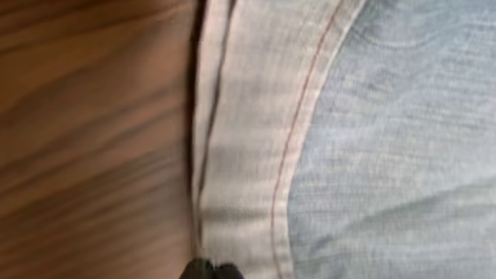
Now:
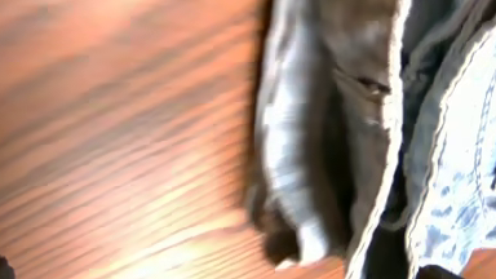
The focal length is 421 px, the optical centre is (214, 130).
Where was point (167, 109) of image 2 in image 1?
[88, 191]
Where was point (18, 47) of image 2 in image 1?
out of view
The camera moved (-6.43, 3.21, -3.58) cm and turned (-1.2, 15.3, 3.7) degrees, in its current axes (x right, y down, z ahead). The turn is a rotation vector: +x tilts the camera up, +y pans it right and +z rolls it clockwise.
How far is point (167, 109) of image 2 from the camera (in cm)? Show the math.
Match in image 1: (88, 191)
Lens distortion: small
Without the rotation = (88, 191) rotated by (1.2, -15.3, -3.7) degrees = (-43, 202)
Parallax in x = -43 - 167 = -210 px
Pixels from centre = -43 - 214 = -257 px
Depth = (focal length * move right - pixels from centre * move ahead) / parallax = (421 * (-6.43) - (-257) * (-3.58)) / (-210) = (-2707.03 - 920.06) / (-210) = -3627.09 / (-210) = 17.3 cm
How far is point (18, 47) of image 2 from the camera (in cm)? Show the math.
Match in image 1: out of view, so can't triangulate
Depth by eye ~ 13.9 cm
